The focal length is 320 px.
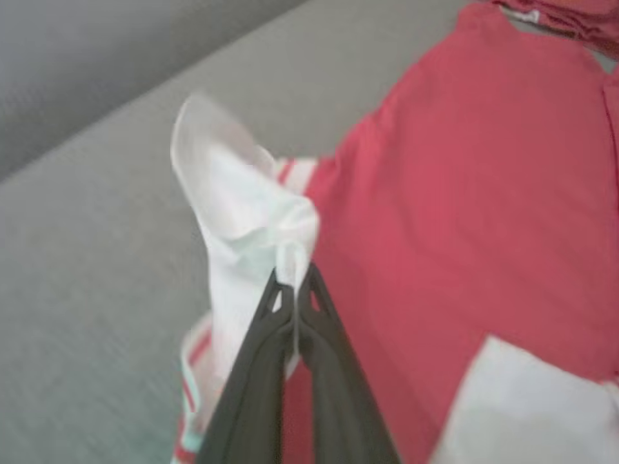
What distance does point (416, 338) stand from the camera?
0.126 metres

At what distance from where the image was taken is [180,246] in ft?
0.483

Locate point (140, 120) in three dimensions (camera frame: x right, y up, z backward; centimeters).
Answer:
(-11.1, 7.3, -20.1)

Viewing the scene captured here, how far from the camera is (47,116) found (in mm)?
277

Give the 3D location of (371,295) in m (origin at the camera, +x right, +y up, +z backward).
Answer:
(0.026, -0.027, -0.135)

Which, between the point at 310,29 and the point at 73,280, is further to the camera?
the point at 310,29

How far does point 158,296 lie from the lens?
0.133 metres

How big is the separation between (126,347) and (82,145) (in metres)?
0.137

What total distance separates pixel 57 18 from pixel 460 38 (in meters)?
0.370

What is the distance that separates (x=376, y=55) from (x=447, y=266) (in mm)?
188

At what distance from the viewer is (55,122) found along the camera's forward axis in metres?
0.283

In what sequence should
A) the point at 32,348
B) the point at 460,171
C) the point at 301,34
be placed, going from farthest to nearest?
1. the point at 301,34
2. the point at 460,171
3. the point at 32,348

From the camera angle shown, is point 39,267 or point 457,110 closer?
point 39,267

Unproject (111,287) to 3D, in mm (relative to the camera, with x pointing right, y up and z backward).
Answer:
(-88, -25, -134)

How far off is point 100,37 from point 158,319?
321 millimetres

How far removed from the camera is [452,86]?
221 millimetres

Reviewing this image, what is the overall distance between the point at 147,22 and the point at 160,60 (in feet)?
0.123

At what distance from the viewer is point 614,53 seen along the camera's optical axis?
0.278 metres

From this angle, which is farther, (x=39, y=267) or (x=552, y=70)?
(x=552, y=70)

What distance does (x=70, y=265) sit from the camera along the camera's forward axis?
0.139 m

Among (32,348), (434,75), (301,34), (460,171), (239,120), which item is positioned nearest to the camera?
(32,348)

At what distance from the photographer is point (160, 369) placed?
0.117 meters
